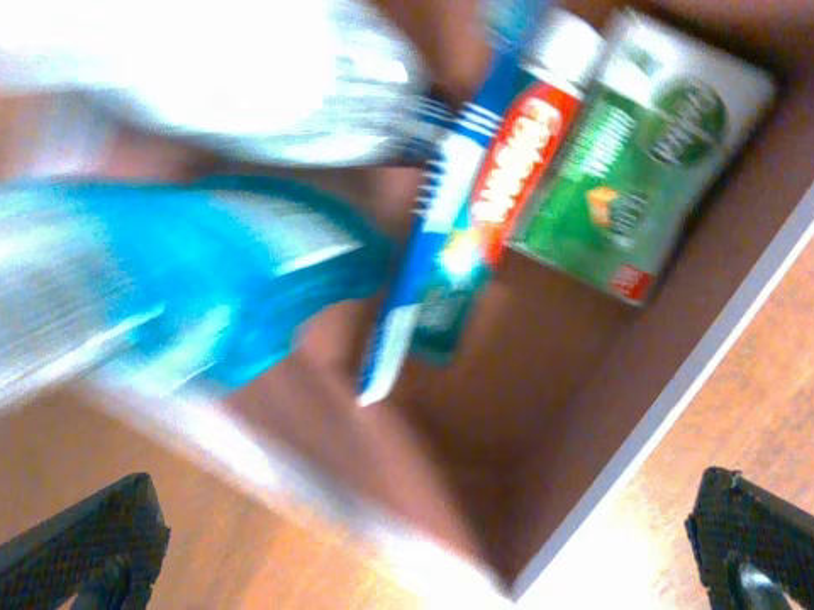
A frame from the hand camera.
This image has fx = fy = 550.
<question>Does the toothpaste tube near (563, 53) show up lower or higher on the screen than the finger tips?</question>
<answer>Higher</answer>
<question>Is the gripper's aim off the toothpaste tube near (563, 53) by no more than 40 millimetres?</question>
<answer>No</answer>
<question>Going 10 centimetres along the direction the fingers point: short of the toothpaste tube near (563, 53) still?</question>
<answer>Yes</answer>
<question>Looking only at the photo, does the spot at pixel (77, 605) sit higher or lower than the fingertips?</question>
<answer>Lower</answer>
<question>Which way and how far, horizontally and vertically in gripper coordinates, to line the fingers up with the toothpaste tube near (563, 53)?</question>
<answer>48 millimetres to the right, 67 millimetres up</answer>
